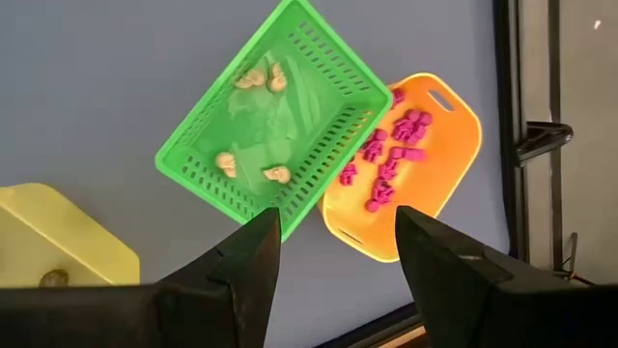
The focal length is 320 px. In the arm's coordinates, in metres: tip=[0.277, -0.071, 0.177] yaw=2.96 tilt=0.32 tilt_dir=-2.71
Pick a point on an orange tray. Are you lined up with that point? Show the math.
Orange tray: pixel (428, 179)
Where the gripper would land: (265, 159)
Gap right in the image ≈ 0.159 m
Gap up in the image ≈ -0.022 m
Image right, in the arm's axes = (cos(yaw), sin(yaw)) = (cos(2.96), sin(2.96)) = (-0.984, 0.181)
Image up, in the arm's axes = (-sin(yaw), cos(yaw)) = (-0.181, -0.984)
Move = gap right × image right + gap up × image up = 0.159 × (-0.984, 0.181) + (-0.022) × (-0.181, -0.984) = (-0.152, 0.050) m
New position = tip + move = (0.277, -0.071) + (-0.152, 0.050) = (0.125, -0.021) m
Distance to move = √((-0.152)² + 0.050²) = 0.160 m
Lined up (within 0.02 m)? 0.160 ≥ 0.02, so no
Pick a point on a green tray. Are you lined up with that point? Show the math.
Green tray: pixel (299, 129)
Where the gripper would land: (265, 159)
Gap right in the image ≈ 0.033 m
Gap up in the image ≈ 0.027 m
Image right, in the arm's axes = (cos(yaw), sin(yaw)) = (cos(2.96), sin(2.96)) = (-0.984, 0.181)
Image up, in the arm's axes = (-sin(yaw), cos(yaw)) = (-0.181, -0.984)
Move = gap right × image right + gap up × image up = 0.033 × (-0.984, 0.181) + 0.027 × (-0.181, -0.984) = (-0.037, -0.021) m
New position = tip + move = (0.277, -0.071) + (-0.037, -0.021) = (0.240, -0.092) m
Distance to move = √((-0.037)² + (-0.021)²) = 0.043 m
Lined up (within 0.02 m)? 0.043 ≥ 0.02, so no
